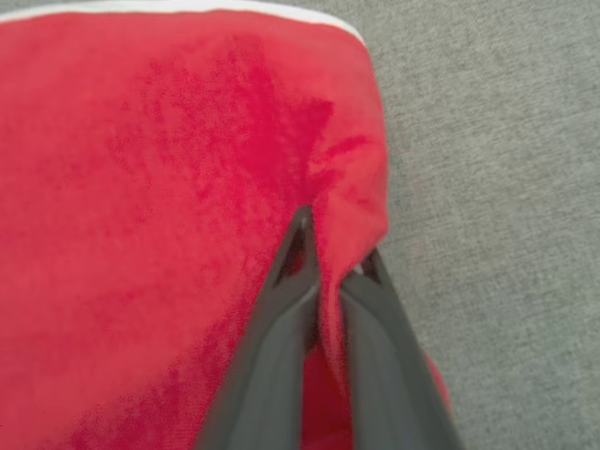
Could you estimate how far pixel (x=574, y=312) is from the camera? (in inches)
5.3
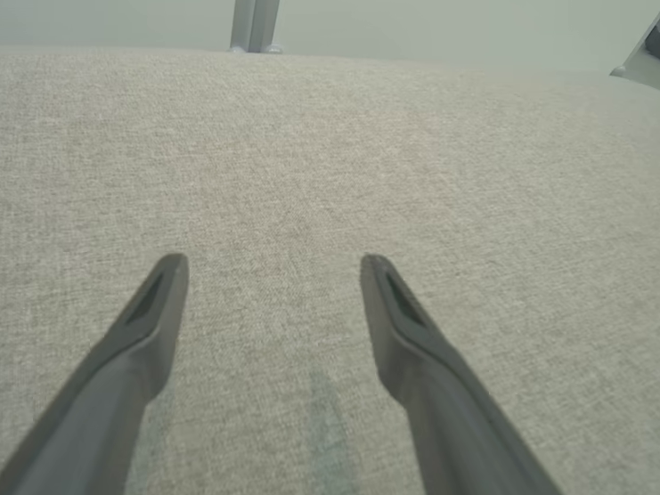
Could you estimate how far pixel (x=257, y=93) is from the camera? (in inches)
9.1
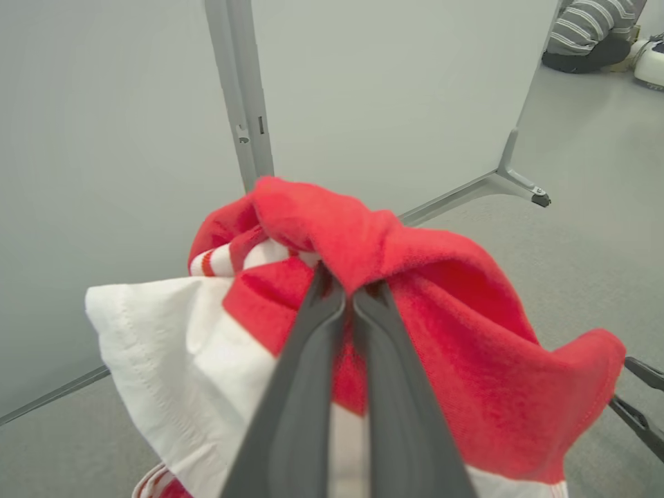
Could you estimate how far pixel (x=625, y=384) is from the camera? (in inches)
14.1
